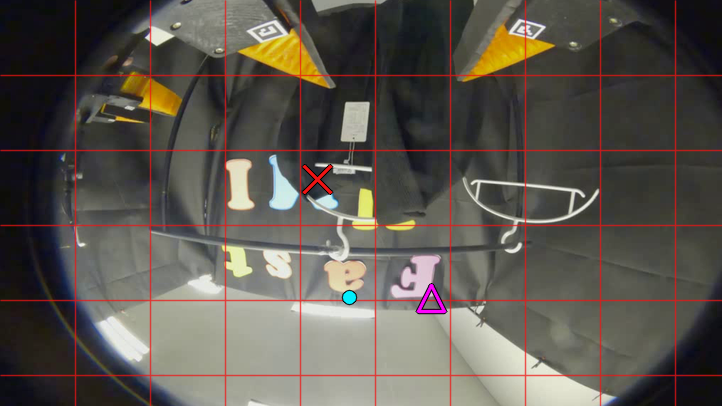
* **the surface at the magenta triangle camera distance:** 5 ft
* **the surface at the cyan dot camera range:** 5 ft
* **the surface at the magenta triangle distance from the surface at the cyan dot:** 2 ft
